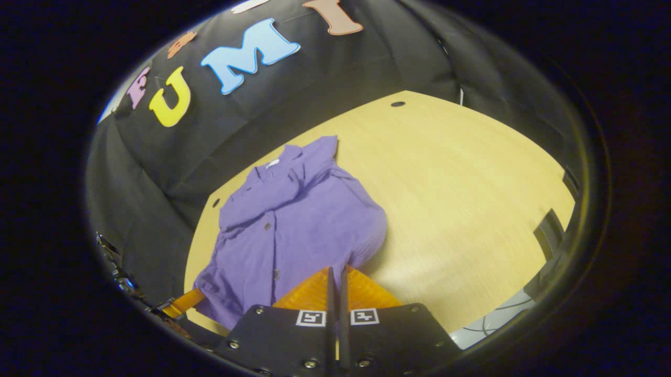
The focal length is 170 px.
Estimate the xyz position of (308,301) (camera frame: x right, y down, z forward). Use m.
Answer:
(-0.018, 0.077, 0.083)

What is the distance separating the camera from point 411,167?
0.28m

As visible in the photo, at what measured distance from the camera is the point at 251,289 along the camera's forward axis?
21.4 cm

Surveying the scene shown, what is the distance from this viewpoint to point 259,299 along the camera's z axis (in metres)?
0.19

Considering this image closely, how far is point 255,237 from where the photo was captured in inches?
12.16

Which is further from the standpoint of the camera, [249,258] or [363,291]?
[249,258]

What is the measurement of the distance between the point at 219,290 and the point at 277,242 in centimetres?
17.6

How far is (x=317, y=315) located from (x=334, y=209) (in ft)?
0.73

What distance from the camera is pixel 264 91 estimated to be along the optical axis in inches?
18.22

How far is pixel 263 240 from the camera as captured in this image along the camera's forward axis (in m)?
0.29

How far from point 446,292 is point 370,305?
129 millimetres

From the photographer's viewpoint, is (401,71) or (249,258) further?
(401,71)

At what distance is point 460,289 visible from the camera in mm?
121

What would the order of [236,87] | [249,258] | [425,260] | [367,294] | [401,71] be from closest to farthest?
[367,294]
[425,260]
[249,258]
[236,87]
[401,71]

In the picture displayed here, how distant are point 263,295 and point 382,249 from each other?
201mm

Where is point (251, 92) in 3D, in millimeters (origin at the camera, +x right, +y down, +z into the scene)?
(-312, -417, 449)

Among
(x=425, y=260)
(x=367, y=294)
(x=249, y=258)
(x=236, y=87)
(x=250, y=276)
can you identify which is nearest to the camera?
(x=367, y=294)

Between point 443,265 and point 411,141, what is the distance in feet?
0.92

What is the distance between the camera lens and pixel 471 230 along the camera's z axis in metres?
0.16

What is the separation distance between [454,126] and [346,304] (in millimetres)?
423

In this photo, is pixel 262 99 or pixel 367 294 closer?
pixel 367 294

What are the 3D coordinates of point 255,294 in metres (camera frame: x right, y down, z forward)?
(-0.134, 0.189, 0.205)

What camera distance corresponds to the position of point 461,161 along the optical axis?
0.763ft
